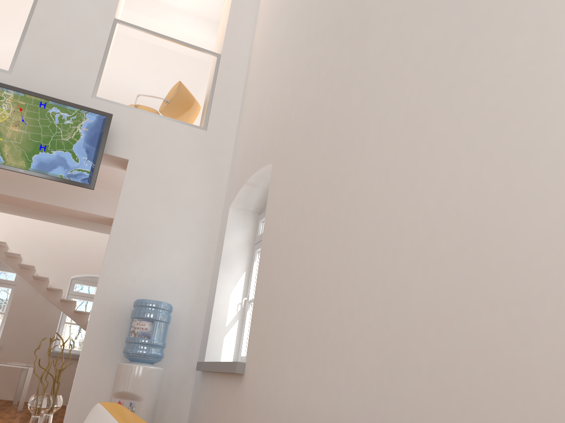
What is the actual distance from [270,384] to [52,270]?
9.00 m

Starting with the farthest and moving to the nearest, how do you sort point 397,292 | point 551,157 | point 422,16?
point 422,16 > point 397,292 > point 551,157

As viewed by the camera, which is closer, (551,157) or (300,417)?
(551,157)

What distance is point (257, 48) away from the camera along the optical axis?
19.2ft

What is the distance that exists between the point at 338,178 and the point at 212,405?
244 cm

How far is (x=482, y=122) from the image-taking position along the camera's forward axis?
175cm

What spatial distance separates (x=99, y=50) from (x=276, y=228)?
341cm

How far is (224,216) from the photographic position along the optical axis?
5430 mm

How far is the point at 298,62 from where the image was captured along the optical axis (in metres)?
4.10

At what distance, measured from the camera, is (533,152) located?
1493 millimetres

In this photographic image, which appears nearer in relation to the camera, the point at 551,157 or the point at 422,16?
the point at 551,157

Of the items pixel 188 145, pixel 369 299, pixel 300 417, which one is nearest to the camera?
pixel 369 299

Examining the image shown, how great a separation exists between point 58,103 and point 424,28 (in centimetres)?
398

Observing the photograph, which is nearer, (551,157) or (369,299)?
(551,157)

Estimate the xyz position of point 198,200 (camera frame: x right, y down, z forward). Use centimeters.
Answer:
(-95, -12, 550)

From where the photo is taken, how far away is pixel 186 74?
5905mm

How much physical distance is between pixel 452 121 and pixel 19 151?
4.38 m

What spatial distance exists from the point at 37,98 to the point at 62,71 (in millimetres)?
585

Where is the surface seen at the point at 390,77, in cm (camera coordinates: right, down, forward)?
(55, -68, 248)

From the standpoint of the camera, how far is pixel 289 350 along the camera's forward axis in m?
2.88

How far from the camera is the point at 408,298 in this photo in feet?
6.28

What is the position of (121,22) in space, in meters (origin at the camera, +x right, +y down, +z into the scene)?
(-1.90, -2.22, 5.76)

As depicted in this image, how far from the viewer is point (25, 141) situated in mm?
4849
